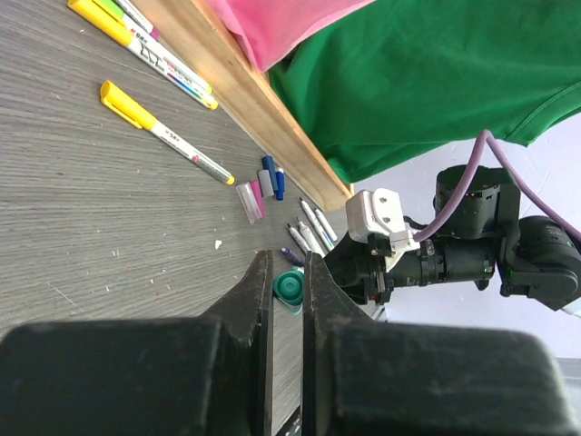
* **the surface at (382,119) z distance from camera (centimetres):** 44.3
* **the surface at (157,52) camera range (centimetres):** 28.2
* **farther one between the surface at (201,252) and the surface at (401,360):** surface at (201,252)
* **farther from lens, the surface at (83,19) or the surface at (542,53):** surface at (542,53)
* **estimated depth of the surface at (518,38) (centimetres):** 37.5
